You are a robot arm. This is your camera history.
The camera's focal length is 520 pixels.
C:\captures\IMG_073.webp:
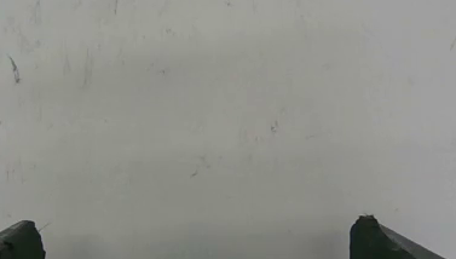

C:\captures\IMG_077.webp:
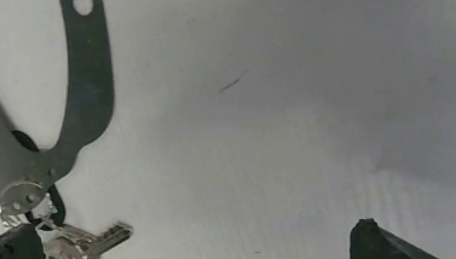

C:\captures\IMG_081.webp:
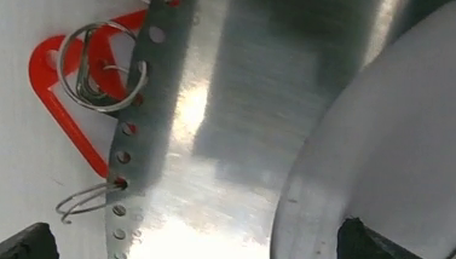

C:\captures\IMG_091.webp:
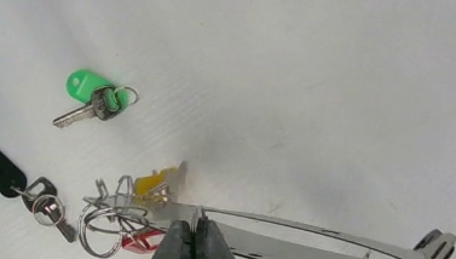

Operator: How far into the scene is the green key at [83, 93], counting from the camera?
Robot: The z-distance from the camera to the green key at [83, 93] is 375 mm.
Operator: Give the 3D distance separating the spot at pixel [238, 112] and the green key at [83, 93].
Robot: The vector from the spot at pixel [238, 112] to the green key at [83, 93] has a length of 112 mm.
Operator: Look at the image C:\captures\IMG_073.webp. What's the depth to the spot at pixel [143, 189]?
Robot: From the lens, the spot at pixel [143, 189] is about 187 mm away.
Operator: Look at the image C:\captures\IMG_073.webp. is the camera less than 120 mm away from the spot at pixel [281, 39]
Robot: Nope.
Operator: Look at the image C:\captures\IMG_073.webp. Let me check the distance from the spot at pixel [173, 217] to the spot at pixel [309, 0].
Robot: Going straight from the spot at pixel [173, 217] to the spot at pixel [309, 0] covers 106 mm.
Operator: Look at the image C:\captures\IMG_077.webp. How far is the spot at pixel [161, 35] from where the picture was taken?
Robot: The depth of the spot at pixel [161, 35] is 189 mm.
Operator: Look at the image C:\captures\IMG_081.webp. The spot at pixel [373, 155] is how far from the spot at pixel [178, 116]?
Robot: The distance from the spot at pixel [178, 116] to the spot at pixel [373, 155] is 53 mm.
